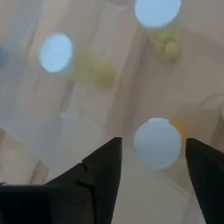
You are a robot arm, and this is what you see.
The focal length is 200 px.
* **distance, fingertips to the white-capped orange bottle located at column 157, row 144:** 0.1 inches.
